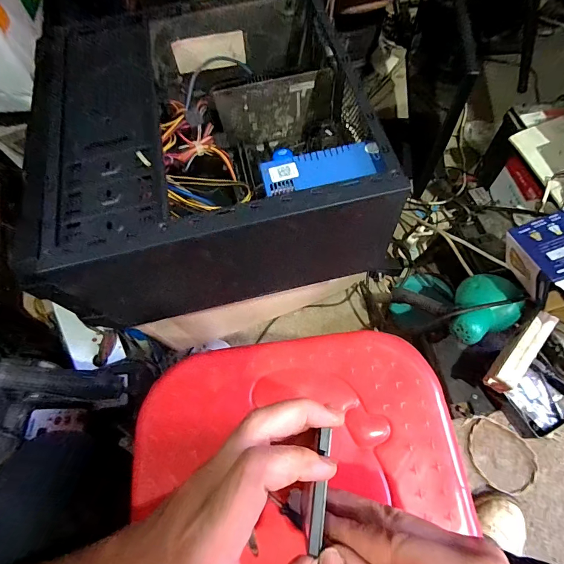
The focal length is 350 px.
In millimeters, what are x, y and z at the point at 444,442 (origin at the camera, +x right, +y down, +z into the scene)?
(136, 134, 285)

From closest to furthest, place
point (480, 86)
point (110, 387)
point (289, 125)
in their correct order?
1. point (110, 387)
2. point (289, 125)
3. point (480, 86)

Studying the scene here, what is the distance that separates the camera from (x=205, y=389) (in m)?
0.312

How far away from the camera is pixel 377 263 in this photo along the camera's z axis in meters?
0.463

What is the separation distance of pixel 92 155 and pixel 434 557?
45.5 cm

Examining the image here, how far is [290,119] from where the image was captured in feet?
1.775

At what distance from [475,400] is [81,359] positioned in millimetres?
708

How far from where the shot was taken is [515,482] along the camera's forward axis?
63.1 cm

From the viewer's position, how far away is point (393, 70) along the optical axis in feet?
3.430

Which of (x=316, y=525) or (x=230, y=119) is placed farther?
(x=230, y=119)

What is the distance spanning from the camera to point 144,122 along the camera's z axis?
0.412 meters

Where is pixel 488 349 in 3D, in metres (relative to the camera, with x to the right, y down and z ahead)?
(0.373, 0.123, 0.618)

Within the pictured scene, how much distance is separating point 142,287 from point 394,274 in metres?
0.606

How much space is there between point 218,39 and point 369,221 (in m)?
0.389

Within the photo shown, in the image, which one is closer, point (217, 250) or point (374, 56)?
point (217, 250)

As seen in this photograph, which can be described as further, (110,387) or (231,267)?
(110,387)

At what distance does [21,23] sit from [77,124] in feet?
1.297

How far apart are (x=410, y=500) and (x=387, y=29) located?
123.4 cm

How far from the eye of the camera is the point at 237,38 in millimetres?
543

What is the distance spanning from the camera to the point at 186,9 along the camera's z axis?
494 mm

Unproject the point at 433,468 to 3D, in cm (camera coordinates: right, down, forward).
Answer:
(12.3, 15.1, 27.6)

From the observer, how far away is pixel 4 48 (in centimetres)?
59.7

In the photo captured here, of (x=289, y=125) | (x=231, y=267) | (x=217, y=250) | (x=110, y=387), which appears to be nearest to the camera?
(x=217, y=250)
